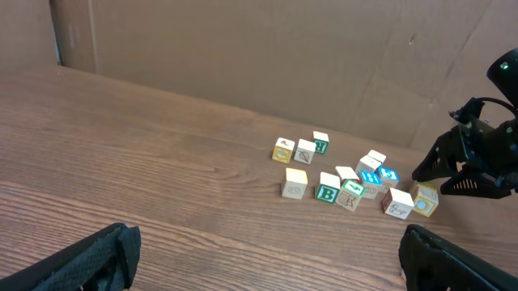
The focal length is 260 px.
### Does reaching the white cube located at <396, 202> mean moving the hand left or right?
right

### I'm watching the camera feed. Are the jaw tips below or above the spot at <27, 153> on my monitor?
below

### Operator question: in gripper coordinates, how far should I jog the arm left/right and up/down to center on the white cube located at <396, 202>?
right by 7.8 in; down by 6.6 in

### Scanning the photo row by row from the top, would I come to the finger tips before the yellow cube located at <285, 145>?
no

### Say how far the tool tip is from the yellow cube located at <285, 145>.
roughly 14.3 in

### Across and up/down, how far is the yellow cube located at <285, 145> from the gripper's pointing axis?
right by 1.7 in; down by 4.9 in

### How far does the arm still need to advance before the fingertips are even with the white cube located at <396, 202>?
roughly 9.2 in

